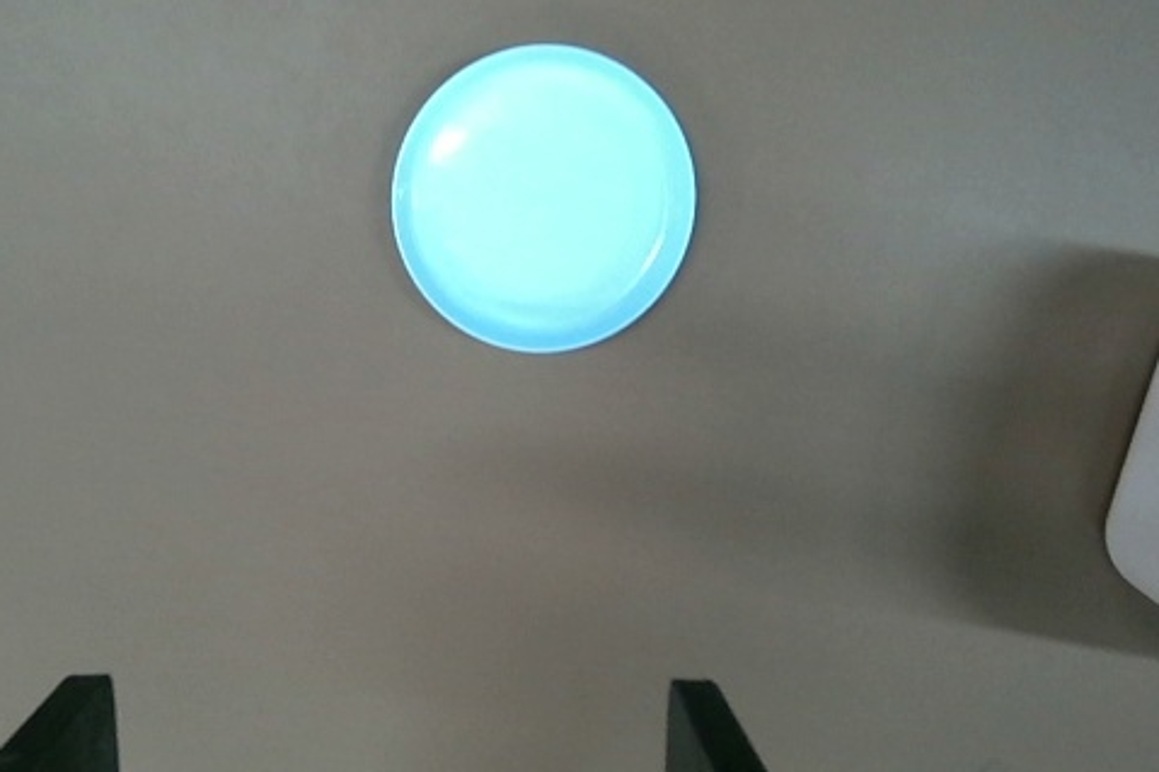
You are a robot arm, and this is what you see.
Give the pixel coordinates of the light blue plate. 545,194
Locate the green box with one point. Not in the image
